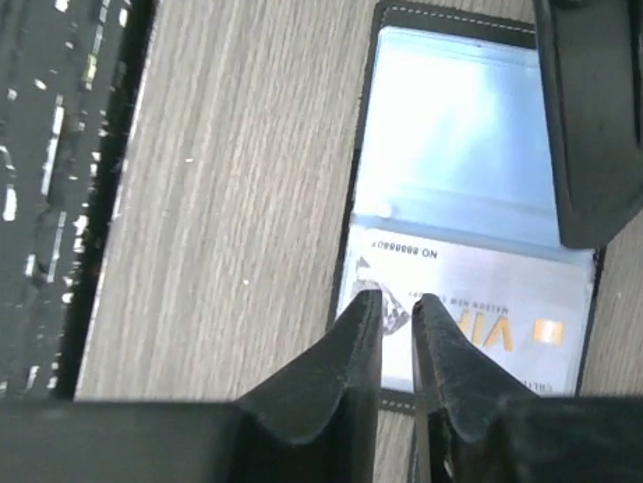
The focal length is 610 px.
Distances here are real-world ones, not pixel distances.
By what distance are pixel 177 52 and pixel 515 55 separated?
0.429 ft

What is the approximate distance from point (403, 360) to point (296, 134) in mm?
97

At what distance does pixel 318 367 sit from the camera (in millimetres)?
96

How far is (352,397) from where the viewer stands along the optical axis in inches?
3.50

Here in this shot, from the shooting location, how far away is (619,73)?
0.450 ft

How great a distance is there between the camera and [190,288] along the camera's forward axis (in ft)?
0.82

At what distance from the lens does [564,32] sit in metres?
0.14

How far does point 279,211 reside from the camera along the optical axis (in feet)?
0.80

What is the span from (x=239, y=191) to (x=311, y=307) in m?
0.05

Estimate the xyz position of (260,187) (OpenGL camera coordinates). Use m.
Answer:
(-0.023, 0.021, -0.244)

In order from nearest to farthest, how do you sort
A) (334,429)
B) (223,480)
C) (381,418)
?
(223,480) → (334,429) → (381,418)

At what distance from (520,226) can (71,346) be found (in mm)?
186

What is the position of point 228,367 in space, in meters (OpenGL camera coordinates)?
(-0.037, -0.051, -0.252)

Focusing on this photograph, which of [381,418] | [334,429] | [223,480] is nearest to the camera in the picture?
[223,480]

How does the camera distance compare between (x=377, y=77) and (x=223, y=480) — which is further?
(x=377, y=77)

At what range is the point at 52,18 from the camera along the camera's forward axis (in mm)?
249

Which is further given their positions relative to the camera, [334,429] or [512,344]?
[512,344]

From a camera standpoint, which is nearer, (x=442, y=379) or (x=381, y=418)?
(x=442, y=379)

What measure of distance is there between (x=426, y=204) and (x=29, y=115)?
0.524ft

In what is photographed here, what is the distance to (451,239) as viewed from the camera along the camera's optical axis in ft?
0.74

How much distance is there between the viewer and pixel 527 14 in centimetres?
22.5

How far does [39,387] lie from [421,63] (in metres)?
0.20

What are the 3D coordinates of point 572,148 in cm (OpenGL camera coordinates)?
(6.6, 2.4, -15.1)
